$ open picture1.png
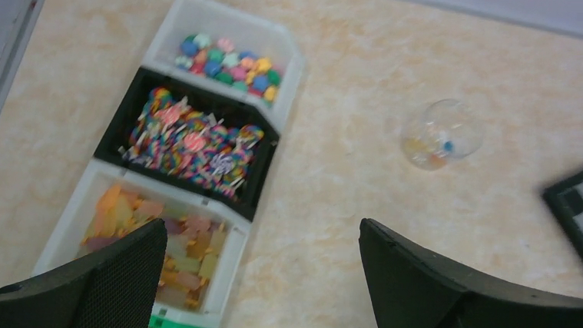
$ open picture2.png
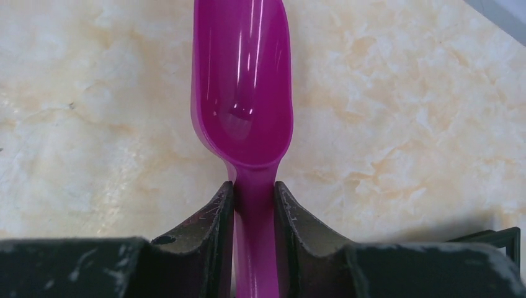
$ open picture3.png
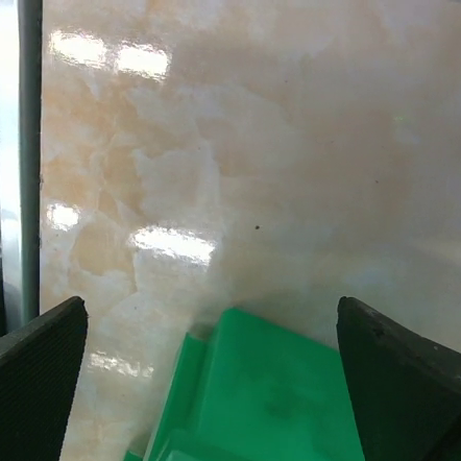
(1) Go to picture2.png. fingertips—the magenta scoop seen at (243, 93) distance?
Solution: 6.0cm
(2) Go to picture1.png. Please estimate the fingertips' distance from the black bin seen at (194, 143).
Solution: 26.8cm
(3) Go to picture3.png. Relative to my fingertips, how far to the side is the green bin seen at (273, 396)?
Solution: 2.1cm to the right
